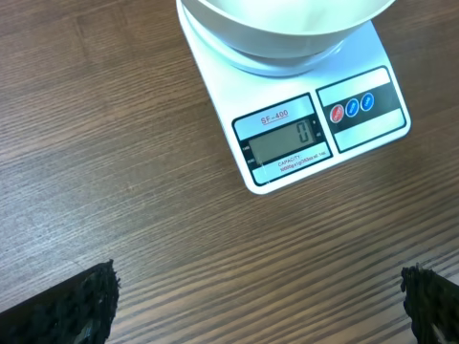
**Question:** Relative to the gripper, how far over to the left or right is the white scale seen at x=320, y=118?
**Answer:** 42 mm to the right or so.

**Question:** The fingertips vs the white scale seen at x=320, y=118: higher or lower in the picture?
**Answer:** The fingertips are lower in the picture.

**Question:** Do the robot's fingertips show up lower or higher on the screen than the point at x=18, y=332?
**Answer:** In the image, the robot's fingertips appear higher than the point at x=18, y=332.

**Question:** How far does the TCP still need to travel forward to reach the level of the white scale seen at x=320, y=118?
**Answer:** Approximately 172 mm.

